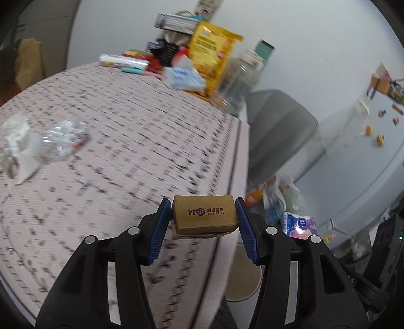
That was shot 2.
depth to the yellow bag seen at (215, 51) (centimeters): 53
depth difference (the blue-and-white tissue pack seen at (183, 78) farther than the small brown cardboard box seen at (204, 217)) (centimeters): 35
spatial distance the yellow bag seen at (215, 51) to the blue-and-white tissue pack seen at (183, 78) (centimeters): 24
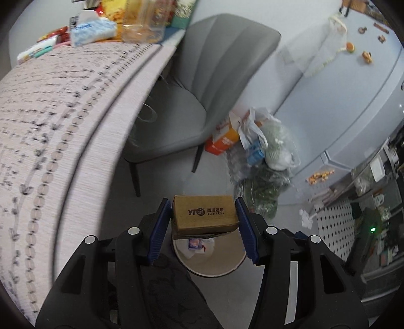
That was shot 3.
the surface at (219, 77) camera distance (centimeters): 56
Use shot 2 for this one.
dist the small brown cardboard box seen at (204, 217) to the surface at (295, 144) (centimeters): 60
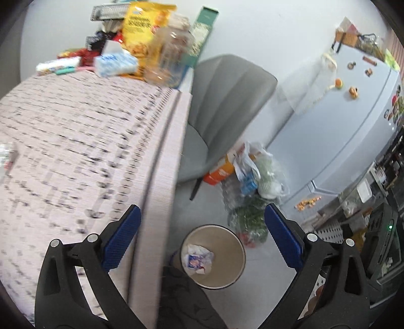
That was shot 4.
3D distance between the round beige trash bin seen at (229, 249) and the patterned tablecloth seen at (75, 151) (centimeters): 62
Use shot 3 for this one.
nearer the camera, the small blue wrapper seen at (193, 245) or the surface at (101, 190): surface at (101, 190)
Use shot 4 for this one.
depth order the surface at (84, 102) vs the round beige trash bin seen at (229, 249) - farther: round beige trash bin seen at (229, 249)
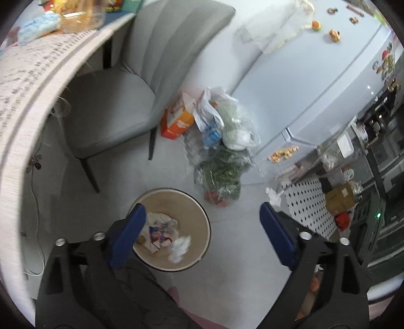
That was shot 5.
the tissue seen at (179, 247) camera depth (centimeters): 52
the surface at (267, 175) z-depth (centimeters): 110
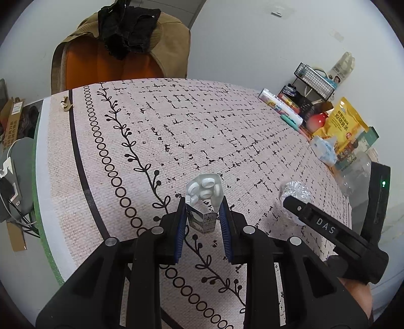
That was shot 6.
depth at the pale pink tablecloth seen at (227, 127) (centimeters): 29
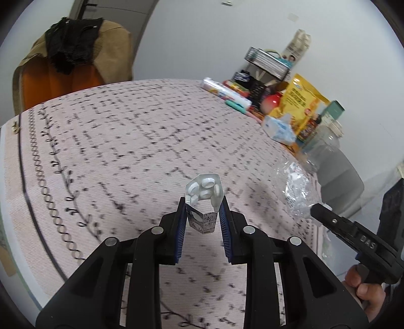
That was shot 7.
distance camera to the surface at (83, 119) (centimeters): 21
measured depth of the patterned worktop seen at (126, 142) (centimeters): 23
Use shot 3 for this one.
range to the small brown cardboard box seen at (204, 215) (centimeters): 10
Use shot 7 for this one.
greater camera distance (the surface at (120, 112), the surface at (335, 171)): surface at (335, 171)
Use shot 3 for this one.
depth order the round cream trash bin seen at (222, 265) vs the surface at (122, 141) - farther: round cream trash bin seen at (222, 265)
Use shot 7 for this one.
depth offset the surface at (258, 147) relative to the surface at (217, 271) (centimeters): 26
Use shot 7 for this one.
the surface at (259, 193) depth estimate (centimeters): 28
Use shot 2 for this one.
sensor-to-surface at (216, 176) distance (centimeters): 27
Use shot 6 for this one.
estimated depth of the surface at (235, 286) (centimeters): 12
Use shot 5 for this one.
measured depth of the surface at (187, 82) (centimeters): 90
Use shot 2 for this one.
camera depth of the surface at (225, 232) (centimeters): 11
